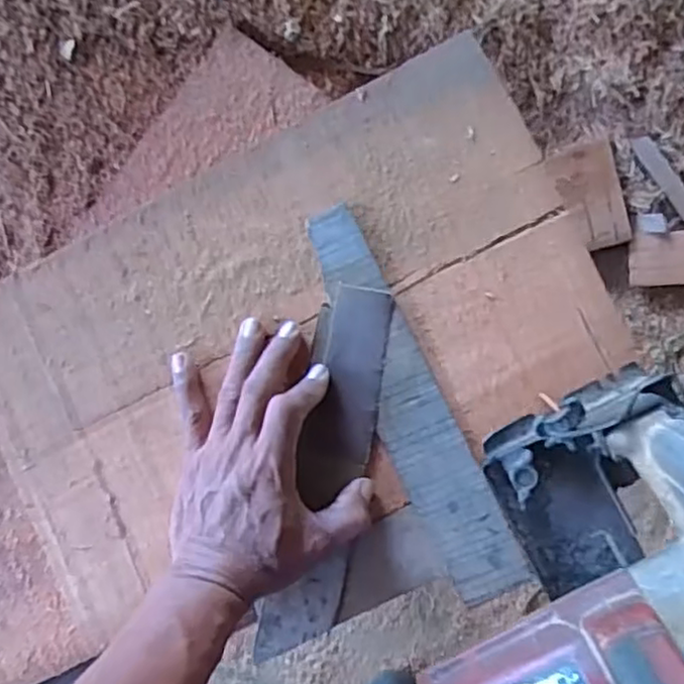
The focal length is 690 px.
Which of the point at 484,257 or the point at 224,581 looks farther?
the point at 484,257

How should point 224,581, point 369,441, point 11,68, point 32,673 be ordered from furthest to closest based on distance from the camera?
point 11,68 → point 32,673 → point 369,441 → point 224,581

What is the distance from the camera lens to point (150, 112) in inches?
34.12

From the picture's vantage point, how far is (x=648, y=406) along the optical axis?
383mm

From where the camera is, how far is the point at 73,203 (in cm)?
89.9

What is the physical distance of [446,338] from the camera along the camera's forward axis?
1.454ft

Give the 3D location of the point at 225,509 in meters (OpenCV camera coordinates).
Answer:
(-0.068, 0.098, 0.406)

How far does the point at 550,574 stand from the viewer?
42.0 cm

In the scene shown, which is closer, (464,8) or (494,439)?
(494,439)

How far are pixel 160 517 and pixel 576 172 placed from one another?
694mm

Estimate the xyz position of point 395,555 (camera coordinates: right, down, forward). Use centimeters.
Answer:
(3.4, 13.6, 44.1)

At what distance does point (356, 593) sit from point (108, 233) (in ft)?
0.955

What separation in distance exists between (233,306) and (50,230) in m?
0.553

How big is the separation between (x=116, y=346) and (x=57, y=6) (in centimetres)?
52.7

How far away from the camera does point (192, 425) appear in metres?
0.442

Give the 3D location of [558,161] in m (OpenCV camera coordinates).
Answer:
(0.282, -0.234, 0.902)

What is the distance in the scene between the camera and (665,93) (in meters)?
0.882

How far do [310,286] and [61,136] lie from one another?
1.853 ft

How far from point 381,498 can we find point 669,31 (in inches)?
30.56

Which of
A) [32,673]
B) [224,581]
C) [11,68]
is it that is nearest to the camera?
[224,581]

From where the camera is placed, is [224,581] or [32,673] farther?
[32,673]

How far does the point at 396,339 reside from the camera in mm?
440

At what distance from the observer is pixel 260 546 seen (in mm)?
399
